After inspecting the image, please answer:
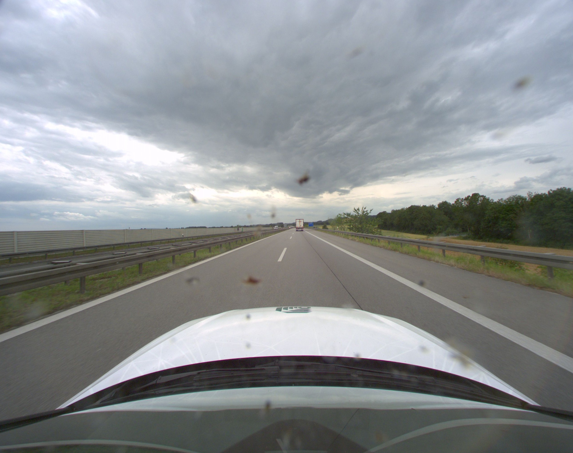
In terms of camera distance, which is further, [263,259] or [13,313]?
[263,259]

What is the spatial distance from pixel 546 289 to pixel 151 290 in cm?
919

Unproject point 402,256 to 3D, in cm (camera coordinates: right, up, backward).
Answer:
(531, -148, -1019)

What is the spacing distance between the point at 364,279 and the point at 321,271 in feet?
5.25

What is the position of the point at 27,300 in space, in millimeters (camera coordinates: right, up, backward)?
(-5663, -1601, -4623)

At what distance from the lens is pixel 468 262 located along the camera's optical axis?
288 inches

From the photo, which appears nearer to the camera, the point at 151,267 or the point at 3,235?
the point at 151,267

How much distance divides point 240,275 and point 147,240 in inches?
1140

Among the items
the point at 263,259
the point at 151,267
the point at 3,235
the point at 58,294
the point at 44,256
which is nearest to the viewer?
the point at 58,294

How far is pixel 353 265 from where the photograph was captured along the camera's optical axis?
26.7ft

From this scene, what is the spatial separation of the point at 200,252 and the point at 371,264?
384 inches

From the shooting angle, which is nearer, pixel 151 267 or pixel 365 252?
pixel 151 267

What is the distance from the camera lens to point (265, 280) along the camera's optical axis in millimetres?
6003

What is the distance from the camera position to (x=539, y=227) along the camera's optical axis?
2499 inches

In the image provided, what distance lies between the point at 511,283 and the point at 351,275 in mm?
3858

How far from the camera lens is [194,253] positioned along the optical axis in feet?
41.4

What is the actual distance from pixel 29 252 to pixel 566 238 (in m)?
105

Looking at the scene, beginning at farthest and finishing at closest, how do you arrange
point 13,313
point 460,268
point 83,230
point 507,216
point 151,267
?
point 507,216 → point 83,230 → point 151,267 → point 460,268 → point 13,313

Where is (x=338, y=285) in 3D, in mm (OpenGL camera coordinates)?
(1190, -1495, -5370)

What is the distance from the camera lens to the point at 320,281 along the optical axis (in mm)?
5855

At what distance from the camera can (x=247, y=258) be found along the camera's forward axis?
35.0 ft

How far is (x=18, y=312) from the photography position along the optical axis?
13.2 ft

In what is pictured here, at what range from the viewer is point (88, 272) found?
16.9 feet
